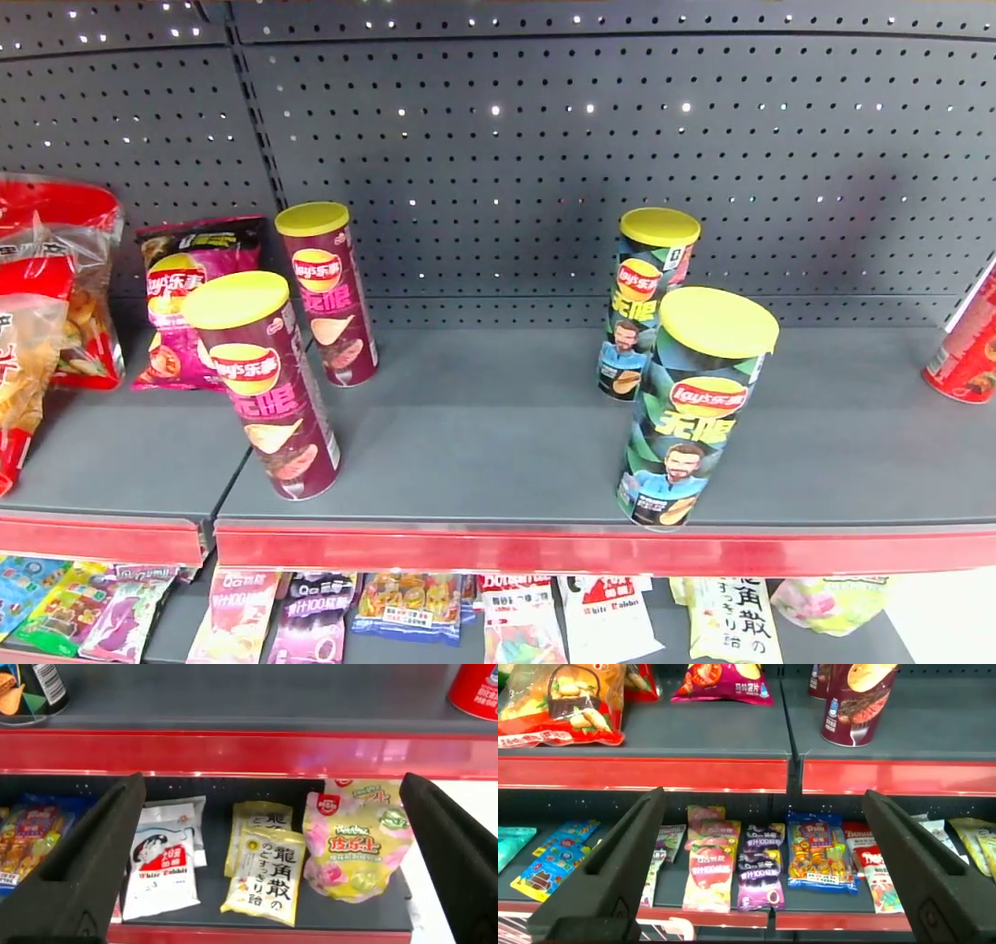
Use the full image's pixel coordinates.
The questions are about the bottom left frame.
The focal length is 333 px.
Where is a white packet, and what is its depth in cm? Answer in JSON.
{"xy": [163, 872], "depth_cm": 65.9}
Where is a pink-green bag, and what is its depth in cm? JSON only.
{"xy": [358, 840], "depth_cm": 57.3}
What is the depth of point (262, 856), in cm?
69.8
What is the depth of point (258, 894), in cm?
64.1
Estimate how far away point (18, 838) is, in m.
0.687
